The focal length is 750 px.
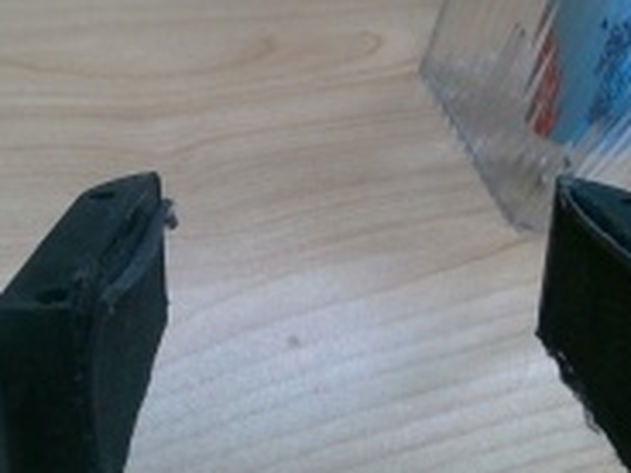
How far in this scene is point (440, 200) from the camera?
239 millimetres

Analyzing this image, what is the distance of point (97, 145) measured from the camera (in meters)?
0.221

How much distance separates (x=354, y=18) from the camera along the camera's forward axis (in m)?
0.282

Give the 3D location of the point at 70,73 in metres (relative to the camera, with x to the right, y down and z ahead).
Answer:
(-0.079, -0.053, 0.235)

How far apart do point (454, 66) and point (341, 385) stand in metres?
0.117

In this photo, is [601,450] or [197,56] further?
[197,56]

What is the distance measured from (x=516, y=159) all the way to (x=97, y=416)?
0.600 feet

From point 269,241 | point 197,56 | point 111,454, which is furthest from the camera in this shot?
point 197,56

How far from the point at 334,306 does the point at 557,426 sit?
6.6 centimetres

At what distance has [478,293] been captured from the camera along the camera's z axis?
8.72 inches

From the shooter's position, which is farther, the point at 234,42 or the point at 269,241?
the point at 234,42

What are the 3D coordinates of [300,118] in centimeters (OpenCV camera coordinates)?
(-0.5, -3.9, 24.6)

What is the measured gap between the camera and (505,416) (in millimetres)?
200

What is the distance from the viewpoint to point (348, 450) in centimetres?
18.5

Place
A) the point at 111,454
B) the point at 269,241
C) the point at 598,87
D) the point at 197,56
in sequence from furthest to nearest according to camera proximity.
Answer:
1. the point at 197,56
2. the point at 269,241
3. the point at 598,87
4. the point at 111,454

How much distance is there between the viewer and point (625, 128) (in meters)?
0.199

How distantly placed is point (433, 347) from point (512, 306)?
0.031 meters

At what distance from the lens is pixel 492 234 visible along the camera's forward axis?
0.773 feet

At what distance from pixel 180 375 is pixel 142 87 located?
10.1 cm

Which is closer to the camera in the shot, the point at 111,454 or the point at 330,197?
the point at 111,454

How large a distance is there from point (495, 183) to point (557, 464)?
8.8 centimetres

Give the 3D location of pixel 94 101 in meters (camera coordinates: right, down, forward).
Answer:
(-0.070, -0.043, 0.230)

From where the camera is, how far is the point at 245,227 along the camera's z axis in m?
0.216
